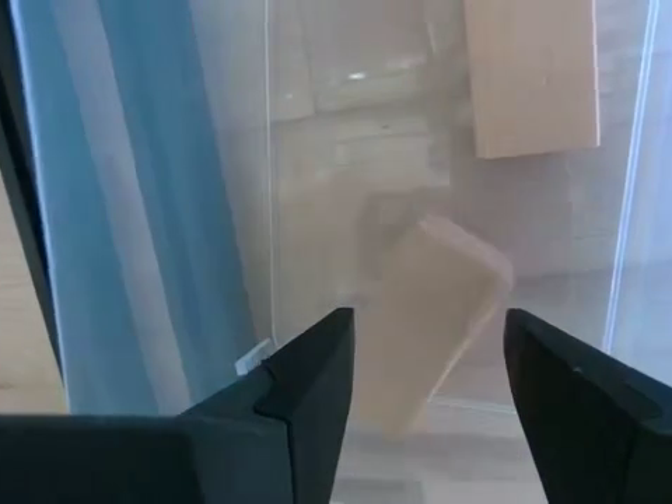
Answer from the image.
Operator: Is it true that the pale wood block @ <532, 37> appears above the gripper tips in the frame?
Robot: yes
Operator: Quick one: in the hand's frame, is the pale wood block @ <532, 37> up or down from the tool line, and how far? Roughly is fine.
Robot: 0.07 meters up
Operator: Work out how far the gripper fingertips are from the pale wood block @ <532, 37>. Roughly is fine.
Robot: about 0.08 meters
